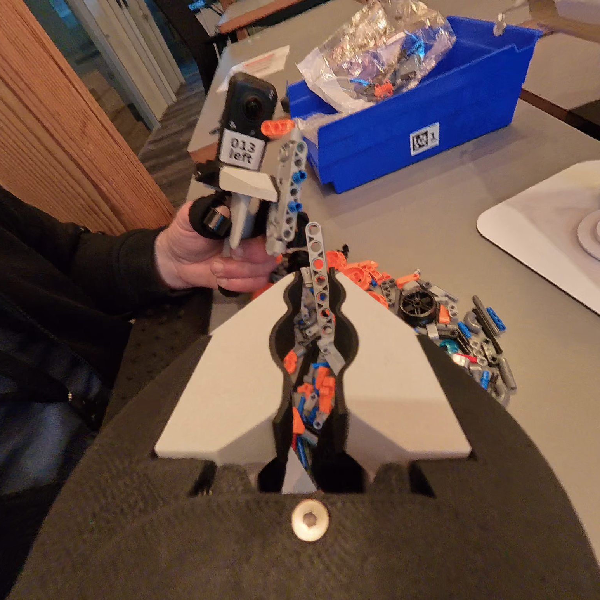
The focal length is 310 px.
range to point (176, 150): 327 centimeters
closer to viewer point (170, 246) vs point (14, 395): point (14, 395)
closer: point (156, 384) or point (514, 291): point (156, 384)
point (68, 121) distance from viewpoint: 56 centimeters
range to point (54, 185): 60 centimeters
